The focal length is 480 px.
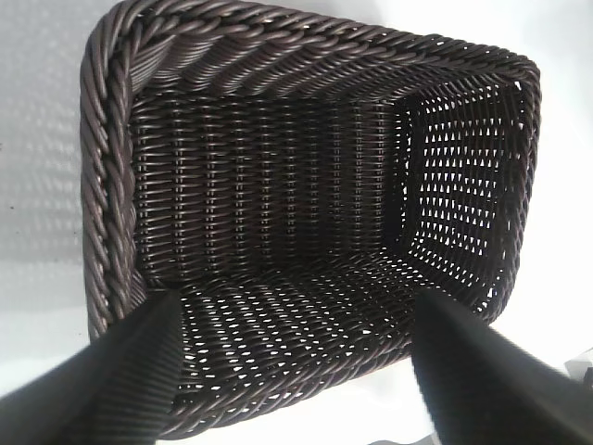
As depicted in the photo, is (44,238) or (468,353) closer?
(468,353)

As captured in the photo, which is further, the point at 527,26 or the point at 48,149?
the point at 527,26

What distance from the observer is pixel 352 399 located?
1.450 feet

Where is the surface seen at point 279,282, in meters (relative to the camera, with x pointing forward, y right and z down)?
(0.323, -0.016, 0.049)

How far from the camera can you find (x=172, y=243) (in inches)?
11.84

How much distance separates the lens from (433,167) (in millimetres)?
370

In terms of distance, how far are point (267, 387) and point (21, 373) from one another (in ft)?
0.48

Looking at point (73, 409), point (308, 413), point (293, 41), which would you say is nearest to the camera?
point (73, 409)

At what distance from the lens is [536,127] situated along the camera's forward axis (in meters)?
0.32

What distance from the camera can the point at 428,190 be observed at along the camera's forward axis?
0.38m

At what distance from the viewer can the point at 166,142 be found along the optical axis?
0.934ft

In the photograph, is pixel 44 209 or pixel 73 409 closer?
pixel 73 409

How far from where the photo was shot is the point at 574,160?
1.858 ft

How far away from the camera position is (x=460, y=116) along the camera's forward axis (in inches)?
13.62

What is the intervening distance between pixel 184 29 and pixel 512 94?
8.77 inches

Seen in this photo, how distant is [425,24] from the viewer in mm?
390

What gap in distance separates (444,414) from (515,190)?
24.7cm

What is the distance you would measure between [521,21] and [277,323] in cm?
37.7

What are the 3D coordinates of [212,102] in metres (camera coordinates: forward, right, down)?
(0.294, -0.055, -0.066)

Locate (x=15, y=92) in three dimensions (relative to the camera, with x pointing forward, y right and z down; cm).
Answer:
(24.3, -14.5, -5.9)

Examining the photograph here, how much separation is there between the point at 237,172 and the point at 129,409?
0.24 m

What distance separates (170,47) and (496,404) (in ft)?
0.59

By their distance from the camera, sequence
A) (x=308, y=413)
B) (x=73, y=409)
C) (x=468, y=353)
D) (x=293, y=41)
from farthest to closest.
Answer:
1. (x=308, y=413)
2. (x=293, y=41)
3. (x=468, y=353)
4. (x=73, y=409)
